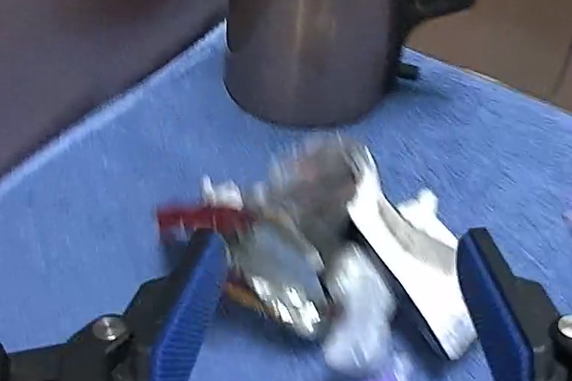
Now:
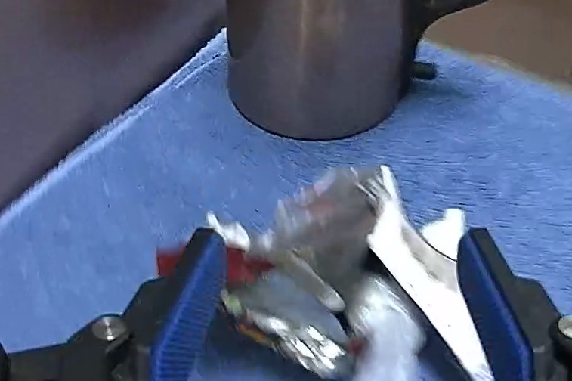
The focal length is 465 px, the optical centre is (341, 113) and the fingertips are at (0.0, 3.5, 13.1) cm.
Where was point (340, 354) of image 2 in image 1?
[318, 320]
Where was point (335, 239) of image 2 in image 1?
[319, 199]
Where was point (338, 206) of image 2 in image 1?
[324, 167]
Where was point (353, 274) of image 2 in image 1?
[333, 241]
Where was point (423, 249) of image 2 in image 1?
[397, 222]
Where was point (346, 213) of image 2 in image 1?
[330, 174]
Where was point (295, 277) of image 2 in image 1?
[281, 231]
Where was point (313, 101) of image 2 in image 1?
[304, 94]
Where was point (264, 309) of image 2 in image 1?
[251, 269]
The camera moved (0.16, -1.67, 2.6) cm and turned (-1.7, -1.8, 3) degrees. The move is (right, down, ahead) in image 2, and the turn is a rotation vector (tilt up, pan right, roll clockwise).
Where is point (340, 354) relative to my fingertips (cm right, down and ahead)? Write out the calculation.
In image 1: (318, 320)
Lens distortion: too large to triangulate
Estimated depth ≈ 20.0 cm
Right of the camera ≈ -0.1 cm
Down from the camera ≈ 11.5 cm
From the fingertips = (right, down, depth) − fingertips = (-0.1, 11.5, 20.0) − (0.0, 3.5, 13.1) = (-0.1, 8.0, 6.9) cm
Would the fingertips close on that exact spot? no
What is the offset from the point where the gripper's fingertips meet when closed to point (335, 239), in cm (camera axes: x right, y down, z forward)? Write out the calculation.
In image 1: (319, 199)
Lens distortion: small
With the camera's turn undone = (319, 199) rotated by (1.7, 1.8, -3) degrees = (338, 185)
Disparity in y = 185 − 239 = -54 px
Pixels from centre = 185 − 113 = 72 px
Depth = (focal length × move down − pixels from centre × move ahead) / disparity = (465 × (-1.67) − 72 × 2.6) / (-54) = (-776.55 − 187.2) / (-54) = -963.75 / (-54) = 17.8 cm
Right of the camera ≈ -0.2 cm
Down from the camera ≈ 5.0 cm
From the fingertips = (right, down, depth) − fingertips = (-0.2, 5.0, 17.8) − (0.0, 3.5, 13.1) = (-0.2, 1.5, 4.7) cm
Would the fingertips close on that exact spot? no
